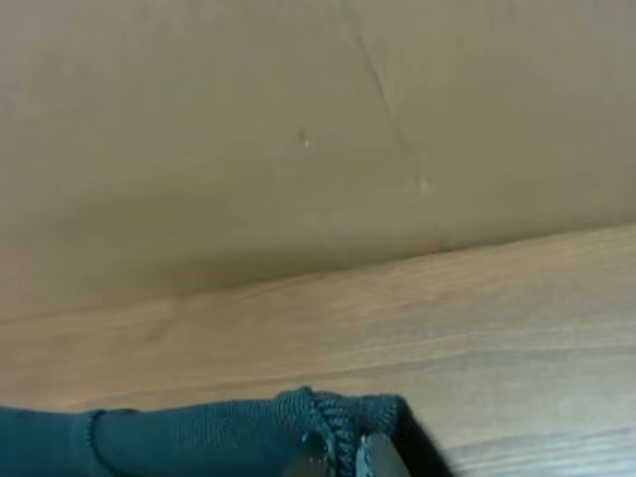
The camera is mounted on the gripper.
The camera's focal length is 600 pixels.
Is the distance from the camera to the spot at <544, 299> greater than the distance to the spot at <50, 209>? nope
I'd like to know the distance between the spot at <34, 262> and the spot at <319, 453>. Answer in centimetres. Roughly is fine. 92 cm
depth from camera for the spot at <399, 216>
Answer in centimetres. Roughly is fine. 74 cm
